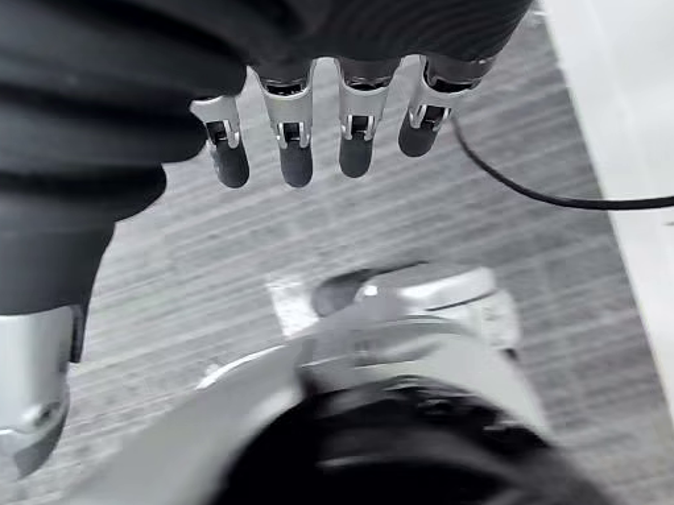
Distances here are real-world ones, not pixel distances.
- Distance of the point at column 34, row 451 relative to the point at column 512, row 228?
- about 62.3 centimetres
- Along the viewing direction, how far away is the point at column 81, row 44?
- about 4.7 centimetres
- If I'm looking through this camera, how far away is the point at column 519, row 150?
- about 64.3 centimetres
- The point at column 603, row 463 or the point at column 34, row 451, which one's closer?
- the point at column 34, row 451
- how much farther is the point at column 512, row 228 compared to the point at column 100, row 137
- about 56.0 centimetres
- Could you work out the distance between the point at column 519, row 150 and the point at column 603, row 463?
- about 48.1 centimetres
